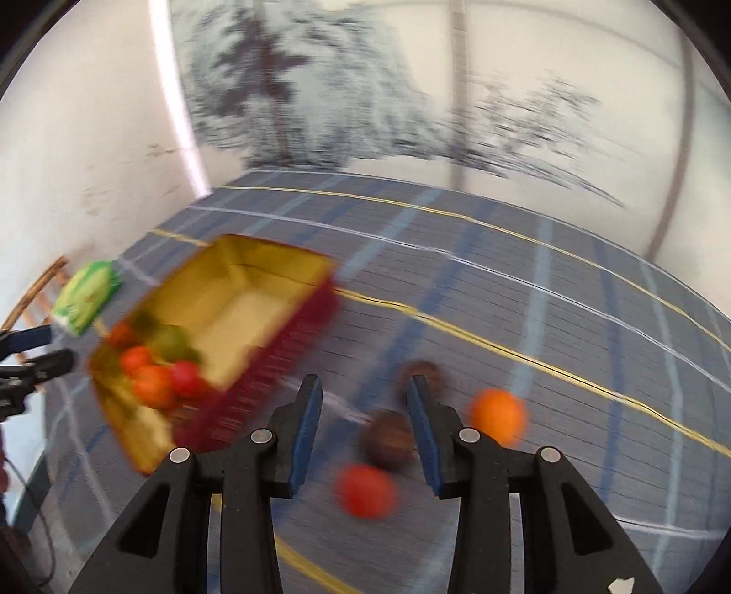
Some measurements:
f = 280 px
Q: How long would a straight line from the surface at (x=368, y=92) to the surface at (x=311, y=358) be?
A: About 60.2 cm
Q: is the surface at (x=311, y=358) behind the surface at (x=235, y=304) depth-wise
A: No
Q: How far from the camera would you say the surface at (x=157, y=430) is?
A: About 18.3 cm
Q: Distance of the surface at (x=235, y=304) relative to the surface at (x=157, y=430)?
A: About 16.0 cm
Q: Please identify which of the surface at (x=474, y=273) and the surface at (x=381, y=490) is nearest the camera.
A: The surface at (x=381, y=490)
